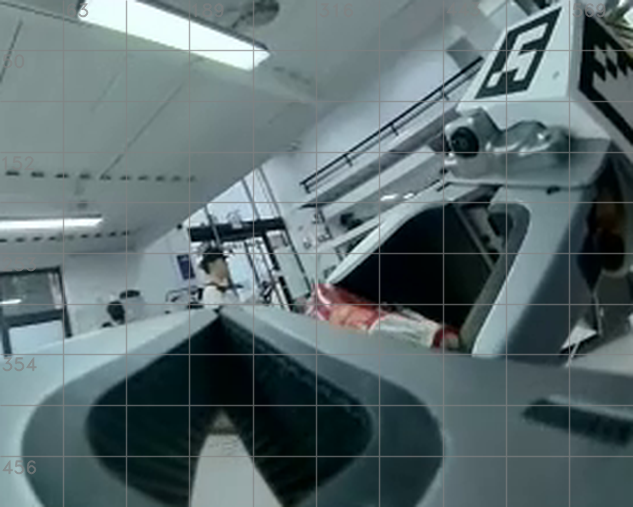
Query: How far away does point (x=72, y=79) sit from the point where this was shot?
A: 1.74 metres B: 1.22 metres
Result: A
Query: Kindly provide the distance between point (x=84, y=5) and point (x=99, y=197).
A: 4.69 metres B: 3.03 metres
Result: B
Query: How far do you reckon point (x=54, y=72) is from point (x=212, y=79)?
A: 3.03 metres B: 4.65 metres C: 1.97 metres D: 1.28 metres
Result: D
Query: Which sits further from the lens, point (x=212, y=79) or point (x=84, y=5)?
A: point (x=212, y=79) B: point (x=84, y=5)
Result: A
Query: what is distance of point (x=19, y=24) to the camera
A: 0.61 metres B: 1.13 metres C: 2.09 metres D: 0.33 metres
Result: B
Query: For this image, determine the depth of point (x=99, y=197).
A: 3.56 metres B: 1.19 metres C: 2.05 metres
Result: A
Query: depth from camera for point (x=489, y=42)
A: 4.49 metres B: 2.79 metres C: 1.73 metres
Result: B
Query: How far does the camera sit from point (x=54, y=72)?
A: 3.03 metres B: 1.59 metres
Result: B
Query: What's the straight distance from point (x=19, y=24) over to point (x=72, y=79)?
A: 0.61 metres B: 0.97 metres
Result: A
